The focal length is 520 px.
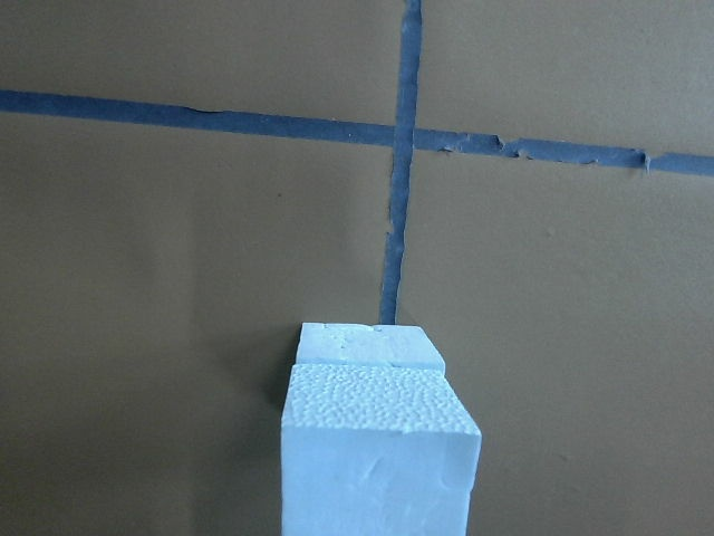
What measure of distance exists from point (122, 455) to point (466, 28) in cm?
27.1

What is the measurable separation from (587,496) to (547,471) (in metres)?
0.029

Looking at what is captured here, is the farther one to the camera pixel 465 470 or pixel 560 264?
pixel 560 264

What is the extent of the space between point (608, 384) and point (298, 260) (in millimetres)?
180

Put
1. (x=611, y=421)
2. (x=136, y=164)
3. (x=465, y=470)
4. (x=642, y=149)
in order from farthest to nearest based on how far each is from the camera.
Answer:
(x=611, y=421) → (x=642, y=149) → (x=136, y=164) → (x=465, y=470)

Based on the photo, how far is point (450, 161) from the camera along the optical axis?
25.7 centimetres

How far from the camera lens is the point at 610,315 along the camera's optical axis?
0.905ft

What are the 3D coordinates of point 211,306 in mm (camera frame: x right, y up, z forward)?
(-72, -18, 256)

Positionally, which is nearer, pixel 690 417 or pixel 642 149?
pixel 642 149

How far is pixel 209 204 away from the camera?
0.818ft

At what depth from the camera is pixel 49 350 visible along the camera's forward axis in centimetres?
25.2

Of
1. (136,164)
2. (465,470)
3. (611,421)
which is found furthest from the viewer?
(611,421)

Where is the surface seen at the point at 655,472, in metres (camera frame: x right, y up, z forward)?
(0.168, -0.114, 0.292)

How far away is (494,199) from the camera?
0.261 m

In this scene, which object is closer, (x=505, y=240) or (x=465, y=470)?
(x=465, y=470)

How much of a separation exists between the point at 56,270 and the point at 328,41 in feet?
0.554

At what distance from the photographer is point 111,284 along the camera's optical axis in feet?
0.822

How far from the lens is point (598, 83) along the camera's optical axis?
258 mm

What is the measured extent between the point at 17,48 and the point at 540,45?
0.798 feet

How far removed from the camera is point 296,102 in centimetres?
24.6

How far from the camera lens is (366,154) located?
253mm

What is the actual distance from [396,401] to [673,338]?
19.2 centimetres

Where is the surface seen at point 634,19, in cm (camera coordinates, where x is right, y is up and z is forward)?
(13.6, 12.4, 25.5)
